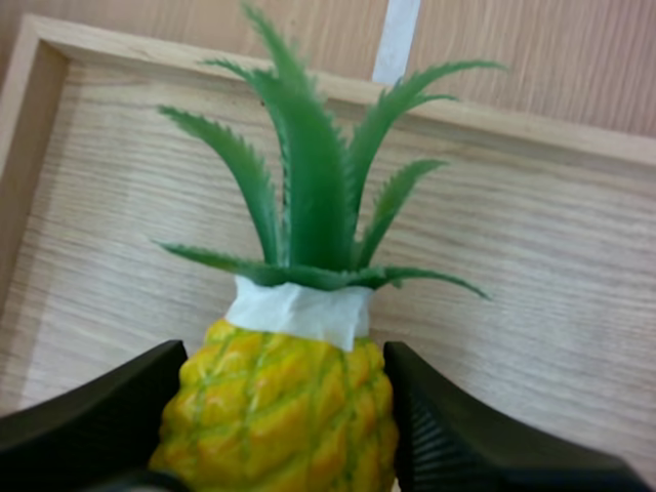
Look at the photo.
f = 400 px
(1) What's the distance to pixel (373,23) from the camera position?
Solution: 6.1 in
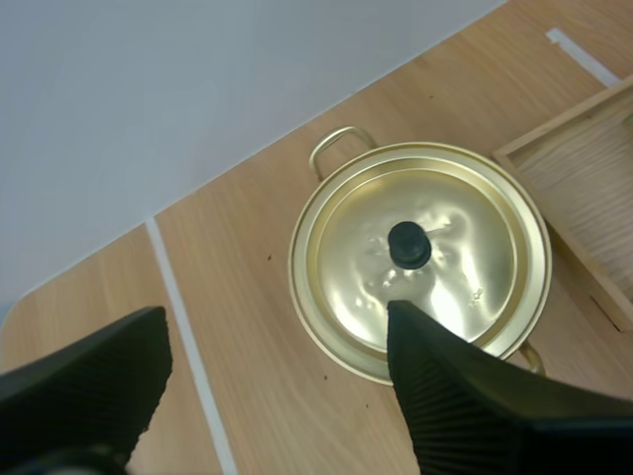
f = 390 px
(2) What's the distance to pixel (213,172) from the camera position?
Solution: 16.3 in
